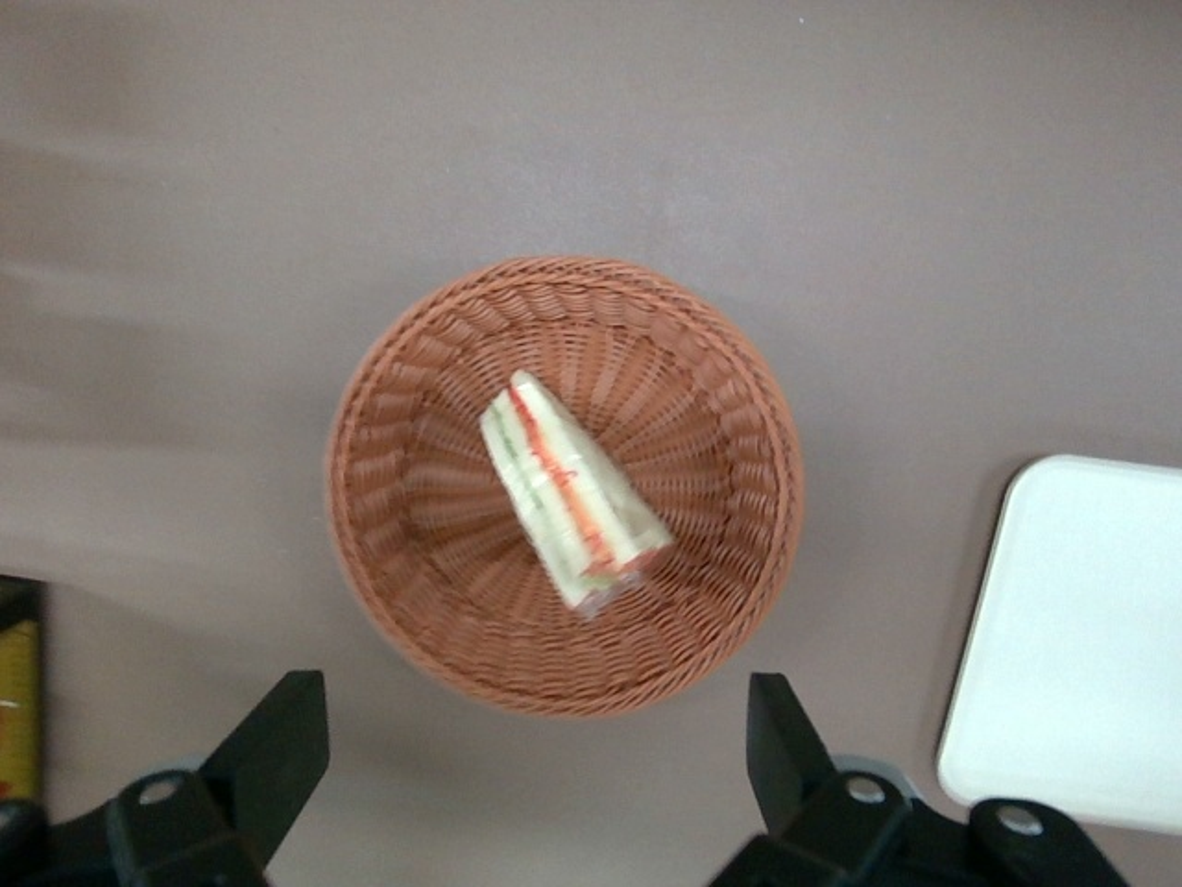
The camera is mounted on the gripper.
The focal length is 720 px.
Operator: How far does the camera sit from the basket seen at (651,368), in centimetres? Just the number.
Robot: 46.4
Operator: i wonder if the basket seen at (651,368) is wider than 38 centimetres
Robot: no
